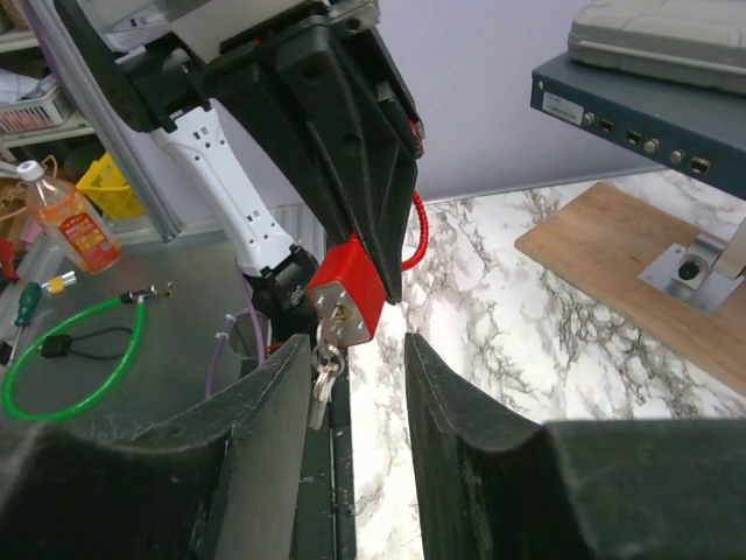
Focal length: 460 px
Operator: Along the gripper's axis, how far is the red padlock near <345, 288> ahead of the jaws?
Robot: 3.1 cm
